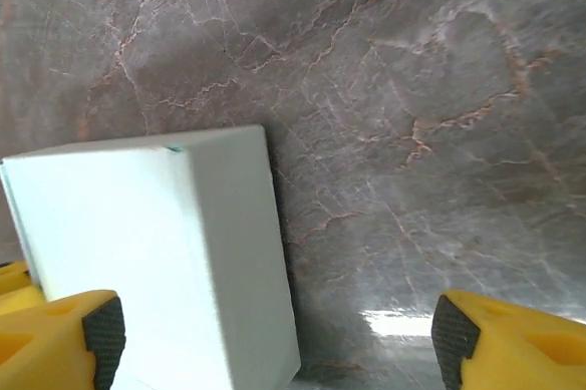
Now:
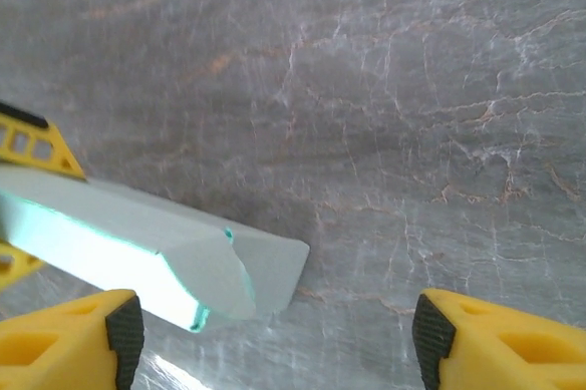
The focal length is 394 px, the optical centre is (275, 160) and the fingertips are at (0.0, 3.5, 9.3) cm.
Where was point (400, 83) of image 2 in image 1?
[250, 6]
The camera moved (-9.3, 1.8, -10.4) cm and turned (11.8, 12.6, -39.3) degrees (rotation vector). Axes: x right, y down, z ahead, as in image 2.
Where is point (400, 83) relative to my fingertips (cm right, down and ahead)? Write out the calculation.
Match in image 1: (250, 6)
Lens distortion: small
Corrected for the turn = (250, 6) rotated by (-11.8, -12.6, 39.3) degrees = (245, 77)
Shift in x = 245 - 400 = -155 px
Pixels from centre = 245 - 275 = -30 px
Depth = (focal length * move right - pixels from centre * move ahead) / shift = (394 * (-9.3) - (-30) * (-10.4)) / (-155) = (-3664.2 - 312) / (-155) = -3976.2 / (-155) = 25.7 cm
Right of the camera = (x - centre x) * depth / focal length = (400 - 275) * 25.7 / 394 = 8.2 cm
Down from the camera = (y - centre y) * depth / focal length = (83 - 160) * 25.7 / 394 = -5.0 cm
From the fingertips = (right, down, depth) - fingertips = (8.2, -5.0, 25.7) - (0.0, 3.5, 9.3) = (8.2, -8.5, 16.4) cm
Between the fingers? no
